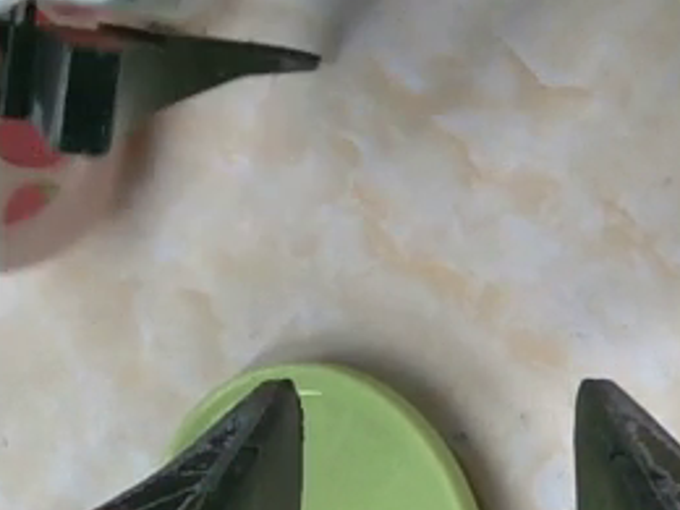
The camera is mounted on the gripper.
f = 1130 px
* **more distant of the spot at column 129, row 414 / the spot at column 532, row 56:** The spot at column 129, row 414
* **the spot at column 268, row 289 range from camera:** 34.0 centimetres
* **the spot at column 268, row 341 camera range:** 33.8 centimetres
* **3D dist the spot at column 532, row 56 to the spot at column 129, row 414:** 17.5 centimetres
* **the spot at column 213, row 299 camera distance:** 35.2 centimetres
* **viewer distance to the spot at column 223, row 226:** 35.2 centimetres
* **camera depth of the spot at column 427, row 265:** 30.6 centimetres
